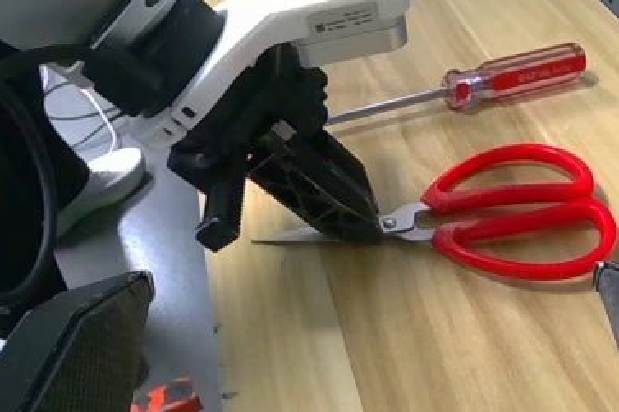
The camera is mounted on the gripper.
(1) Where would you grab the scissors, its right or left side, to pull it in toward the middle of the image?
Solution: left
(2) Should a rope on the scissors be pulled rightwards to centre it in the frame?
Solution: no
